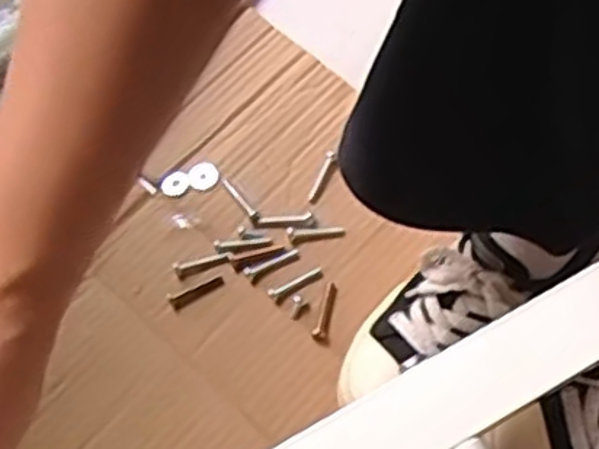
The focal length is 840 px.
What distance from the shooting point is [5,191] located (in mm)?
293

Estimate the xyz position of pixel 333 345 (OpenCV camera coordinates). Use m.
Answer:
(0.026, 0.091, 0.635)

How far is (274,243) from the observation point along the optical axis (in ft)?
2.191

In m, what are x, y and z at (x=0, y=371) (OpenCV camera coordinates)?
(-0.098, 0.048, 0.289)

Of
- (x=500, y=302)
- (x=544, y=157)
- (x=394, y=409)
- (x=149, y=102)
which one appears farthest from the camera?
(x=500, y=302)

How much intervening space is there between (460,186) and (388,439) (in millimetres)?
211

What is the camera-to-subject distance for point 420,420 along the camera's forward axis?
0.276 metres

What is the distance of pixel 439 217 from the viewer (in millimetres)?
471

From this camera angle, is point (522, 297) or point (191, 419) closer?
point (522, 297)

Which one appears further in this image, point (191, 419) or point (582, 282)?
point (191, 419)

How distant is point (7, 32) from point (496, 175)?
0.483 meters

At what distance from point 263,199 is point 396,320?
16.7 cm

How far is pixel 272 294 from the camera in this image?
25.74 inches

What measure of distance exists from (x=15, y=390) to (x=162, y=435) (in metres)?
0.344

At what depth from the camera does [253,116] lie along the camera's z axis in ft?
2.354

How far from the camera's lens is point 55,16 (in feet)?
0.961

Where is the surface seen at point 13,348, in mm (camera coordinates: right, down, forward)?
(-94, 41, 291)

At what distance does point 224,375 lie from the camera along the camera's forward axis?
2.097 ft

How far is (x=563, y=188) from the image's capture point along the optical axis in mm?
454

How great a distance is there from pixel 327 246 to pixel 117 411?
19.8 centimetres

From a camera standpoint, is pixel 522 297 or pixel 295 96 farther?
pixel 295 96

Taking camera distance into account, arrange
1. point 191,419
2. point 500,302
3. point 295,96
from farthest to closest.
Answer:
point 295,96, point 191,419, point 500,302

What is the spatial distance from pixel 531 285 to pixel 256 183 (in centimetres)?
25.4
